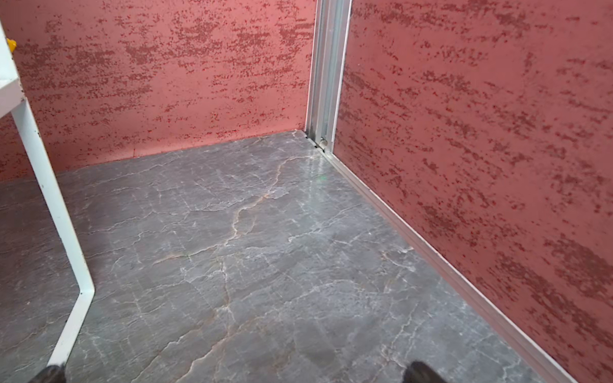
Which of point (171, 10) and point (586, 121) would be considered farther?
point (171, 10)

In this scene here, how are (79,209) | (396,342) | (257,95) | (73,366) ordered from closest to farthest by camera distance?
(73,366) → (396,342) → (79,209) → (257,95)

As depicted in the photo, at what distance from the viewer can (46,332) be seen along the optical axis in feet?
0.697

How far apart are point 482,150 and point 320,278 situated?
17.4cm

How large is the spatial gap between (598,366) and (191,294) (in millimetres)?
292

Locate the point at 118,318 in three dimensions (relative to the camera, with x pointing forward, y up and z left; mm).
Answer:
(231, -89, 140)

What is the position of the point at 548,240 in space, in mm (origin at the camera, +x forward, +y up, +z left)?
(302, -34, -173)

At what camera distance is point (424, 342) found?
257 millimetres

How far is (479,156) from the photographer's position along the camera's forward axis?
34.0 cm

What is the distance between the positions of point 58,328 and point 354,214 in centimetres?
27.5

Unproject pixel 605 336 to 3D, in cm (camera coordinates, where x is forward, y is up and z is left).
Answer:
(28.4, -9.2, -19.5)

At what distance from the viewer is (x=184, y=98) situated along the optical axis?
433mm

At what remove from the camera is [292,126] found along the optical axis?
0.533 m

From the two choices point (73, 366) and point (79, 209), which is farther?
point (79, 209)

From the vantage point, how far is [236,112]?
0.478 m

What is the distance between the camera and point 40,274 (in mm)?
250

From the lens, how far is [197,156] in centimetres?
41.9

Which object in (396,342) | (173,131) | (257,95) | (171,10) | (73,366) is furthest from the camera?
(257,95)

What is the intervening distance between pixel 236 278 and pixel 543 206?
0.774ft

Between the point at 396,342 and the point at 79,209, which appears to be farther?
the point at 79,209

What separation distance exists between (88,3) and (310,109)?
12.29 inches

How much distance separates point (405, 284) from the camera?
0.968 ft

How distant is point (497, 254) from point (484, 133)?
3.86 inches
